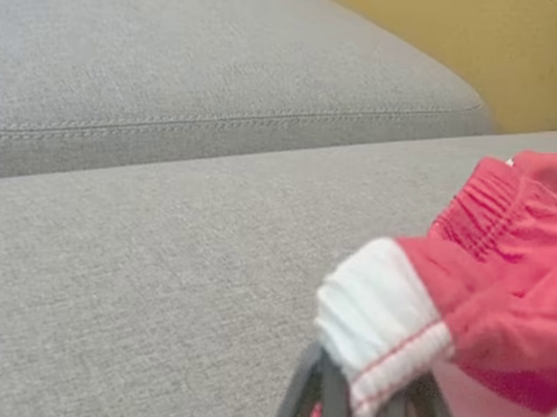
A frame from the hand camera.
### Tell me the distance between the camera and point (189, 250).
About 26.8cm

### Between point (383, 126) and point (106, 156), which is nearer the lens?
Point (106, 156)

### From the camera, how far is point (450, 116)?
About 65.2cm

### does point (274, 69) sit closer to the lens than point (0, 354) does
No

